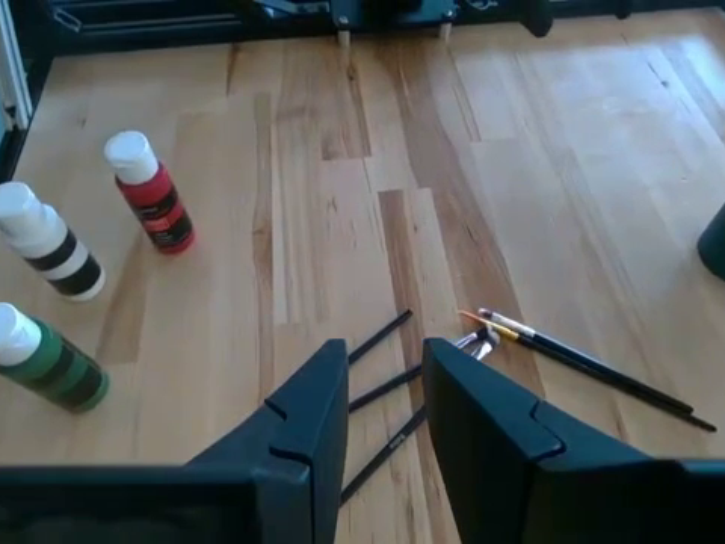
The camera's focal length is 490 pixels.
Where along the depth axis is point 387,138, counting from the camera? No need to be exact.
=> 0.44 m.
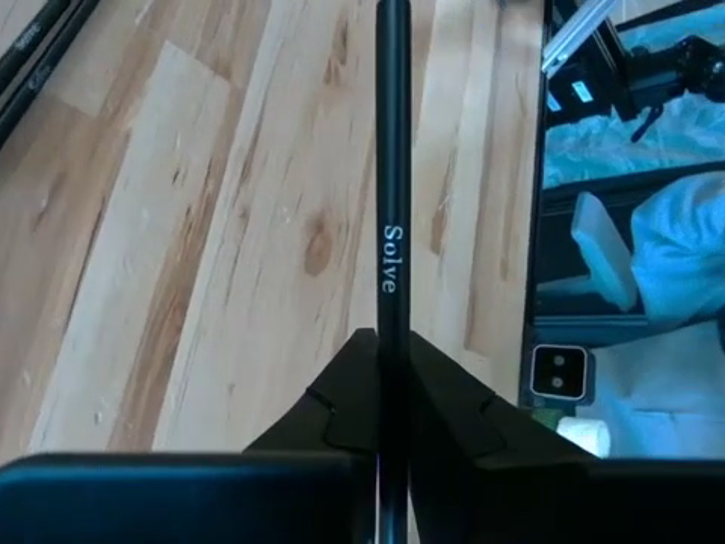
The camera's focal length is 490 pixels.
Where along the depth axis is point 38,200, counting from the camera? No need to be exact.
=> 0.17 m.
